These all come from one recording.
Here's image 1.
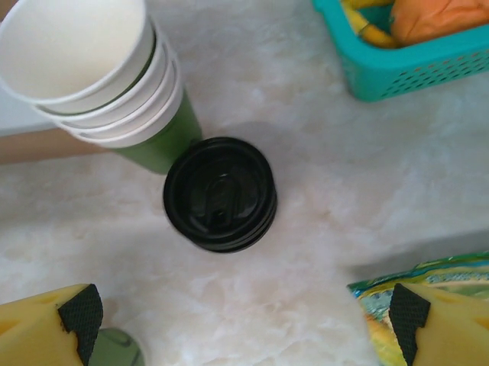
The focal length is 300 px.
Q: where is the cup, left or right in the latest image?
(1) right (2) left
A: (2)
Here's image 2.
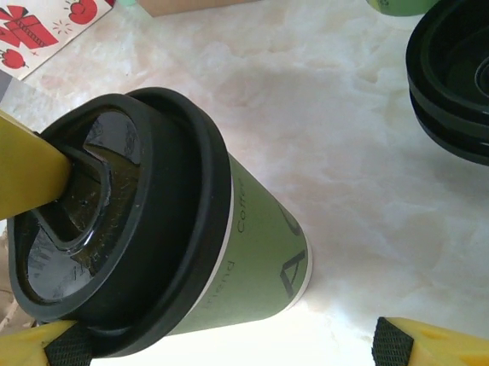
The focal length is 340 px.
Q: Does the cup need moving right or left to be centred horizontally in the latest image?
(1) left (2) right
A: (2)
